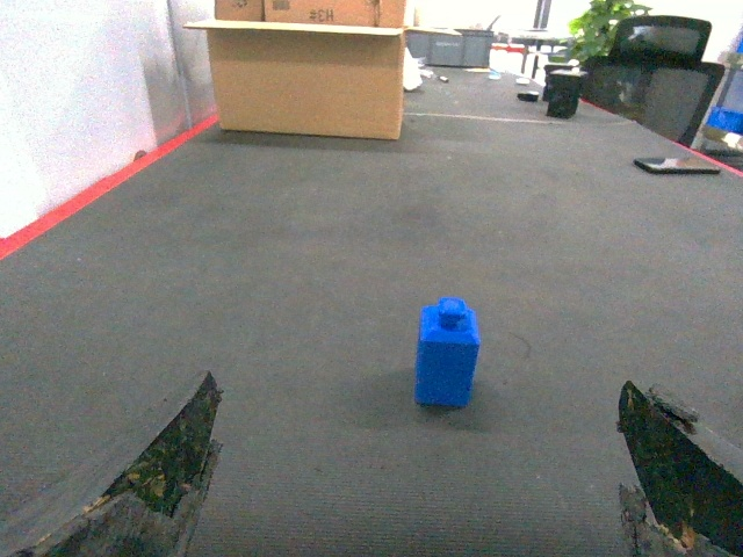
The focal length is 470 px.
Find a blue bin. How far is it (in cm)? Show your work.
Pixel: (449, 335)
Endpoints: (418, 349), (477, 354)
Apparent size = √((477 - 418)² + (354 - 349)²) = 59 px
Physical size ≈ 4.6 cm
Depth = focal length × physical size / apparent size = 470 × 4.6 / 59 = 36.6 cm
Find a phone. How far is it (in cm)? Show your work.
Pixel: (690, 165)
Endpoints: (636, 165), (714, 165)
Apparent size = 714 - 636 = 78 px
Physical size ≈ 17.8 cm
Depth = focal length × physical size / apparent size = 470 × 17.8 / 78 = 107.3 cm
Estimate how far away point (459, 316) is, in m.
0.361
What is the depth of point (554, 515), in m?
0.322
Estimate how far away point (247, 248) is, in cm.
63.5
